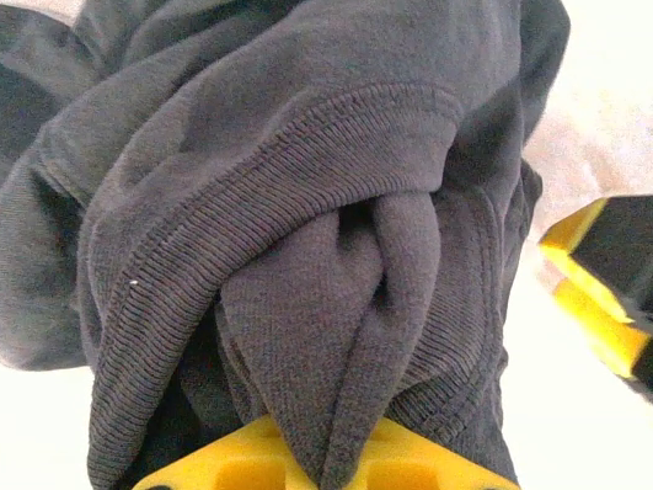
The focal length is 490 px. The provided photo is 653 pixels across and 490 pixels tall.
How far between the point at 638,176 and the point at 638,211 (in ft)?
0.659

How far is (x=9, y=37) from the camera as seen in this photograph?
0.757ft

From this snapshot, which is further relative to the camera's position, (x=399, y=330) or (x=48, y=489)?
(x=48, y=489)

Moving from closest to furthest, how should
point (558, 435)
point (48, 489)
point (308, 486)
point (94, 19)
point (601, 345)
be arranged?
point (308, 486)
point (48, 489)
point (94, 19)
point (601, 345)
point (558, 435)

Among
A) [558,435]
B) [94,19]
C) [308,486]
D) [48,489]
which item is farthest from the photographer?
[558,435]

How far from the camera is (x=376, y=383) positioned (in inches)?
2.79

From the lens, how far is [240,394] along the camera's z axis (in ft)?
0.295

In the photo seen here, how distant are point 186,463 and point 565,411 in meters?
0.321

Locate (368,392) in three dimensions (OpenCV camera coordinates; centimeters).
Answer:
(0.6, 2.2, 7.0)

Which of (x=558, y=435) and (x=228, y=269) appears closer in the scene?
(x=228, y=269)

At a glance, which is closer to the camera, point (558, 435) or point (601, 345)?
point (601, 345)

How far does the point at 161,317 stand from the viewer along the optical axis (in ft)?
0.260

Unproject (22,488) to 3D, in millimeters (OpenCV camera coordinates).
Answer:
(-136, 108, 209)

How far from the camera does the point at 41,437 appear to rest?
0.215m

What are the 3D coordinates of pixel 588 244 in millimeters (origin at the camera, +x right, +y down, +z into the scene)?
(122, 0, 225)

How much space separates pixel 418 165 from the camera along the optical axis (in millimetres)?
91

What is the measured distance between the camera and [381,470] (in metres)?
0.071

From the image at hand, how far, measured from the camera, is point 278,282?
0.077 metres

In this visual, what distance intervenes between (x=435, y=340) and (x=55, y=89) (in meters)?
0.223

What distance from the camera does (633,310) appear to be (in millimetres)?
205

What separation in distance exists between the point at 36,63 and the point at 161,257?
0.680 ft

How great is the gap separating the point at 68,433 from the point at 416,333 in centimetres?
20.9
